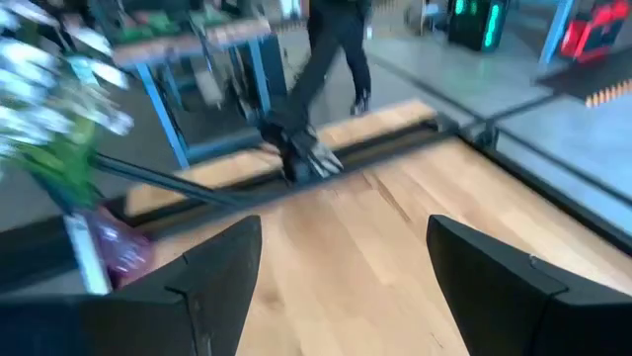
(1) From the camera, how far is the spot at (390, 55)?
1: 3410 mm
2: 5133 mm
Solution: 1
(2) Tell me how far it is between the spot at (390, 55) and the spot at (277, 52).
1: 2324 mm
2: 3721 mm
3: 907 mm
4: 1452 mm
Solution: 4
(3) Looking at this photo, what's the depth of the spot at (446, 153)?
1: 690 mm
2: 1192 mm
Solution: 1
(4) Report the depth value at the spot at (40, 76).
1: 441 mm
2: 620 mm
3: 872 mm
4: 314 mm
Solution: 4
